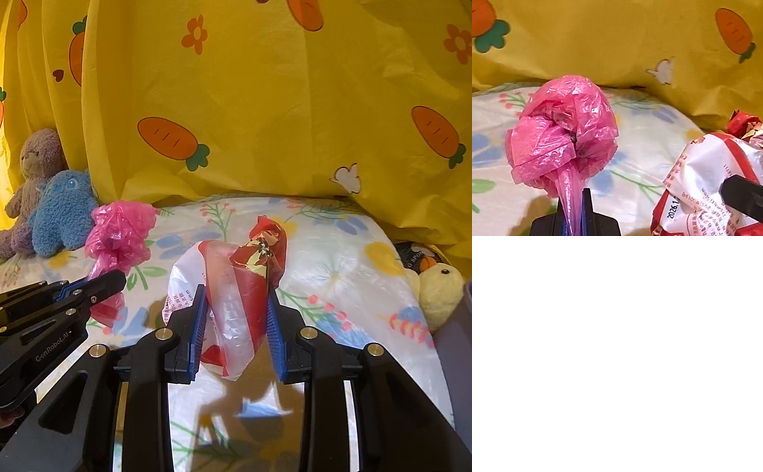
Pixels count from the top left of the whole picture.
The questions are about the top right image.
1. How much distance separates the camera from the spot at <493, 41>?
35.9 cm
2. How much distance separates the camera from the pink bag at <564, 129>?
10.2 cm
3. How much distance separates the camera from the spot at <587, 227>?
8.2 cm
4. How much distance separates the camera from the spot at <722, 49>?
53.4 cm
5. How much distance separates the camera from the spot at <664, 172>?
32.4 cm
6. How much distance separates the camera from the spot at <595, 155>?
11.3 cm
